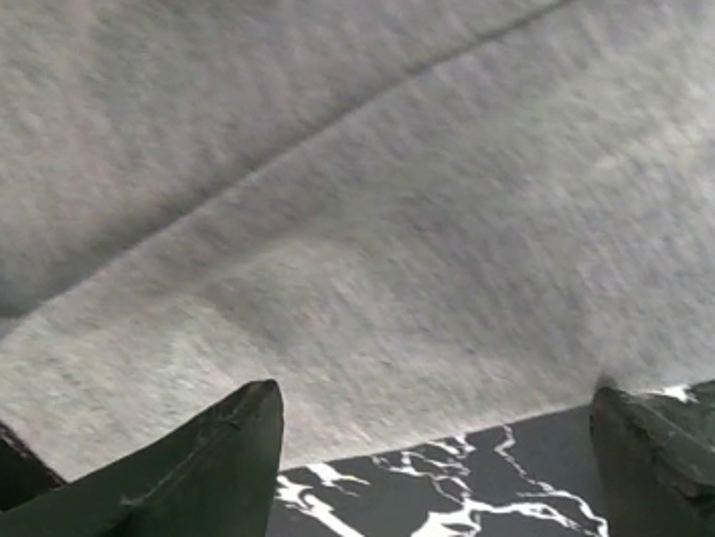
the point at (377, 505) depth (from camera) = 201 mm
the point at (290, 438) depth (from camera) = 181 mm
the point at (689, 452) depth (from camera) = 102 mm
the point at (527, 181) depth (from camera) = 126 mm
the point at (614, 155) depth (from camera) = 119 mm
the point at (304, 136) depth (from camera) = 129 mm
